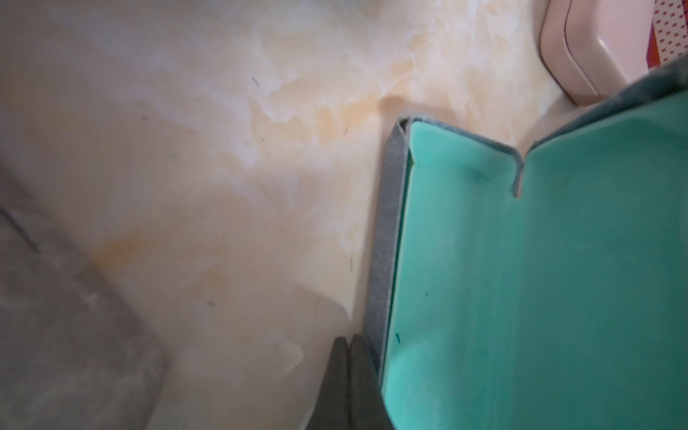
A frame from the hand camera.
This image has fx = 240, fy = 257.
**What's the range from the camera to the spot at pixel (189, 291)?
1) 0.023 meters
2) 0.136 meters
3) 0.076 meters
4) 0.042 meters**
3)

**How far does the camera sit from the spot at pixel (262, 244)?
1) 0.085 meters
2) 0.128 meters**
1)

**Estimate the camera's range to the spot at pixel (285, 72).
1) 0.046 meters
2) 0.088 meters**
2)

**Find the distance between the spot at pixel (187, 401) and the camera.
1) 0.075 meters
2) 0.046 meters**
1)

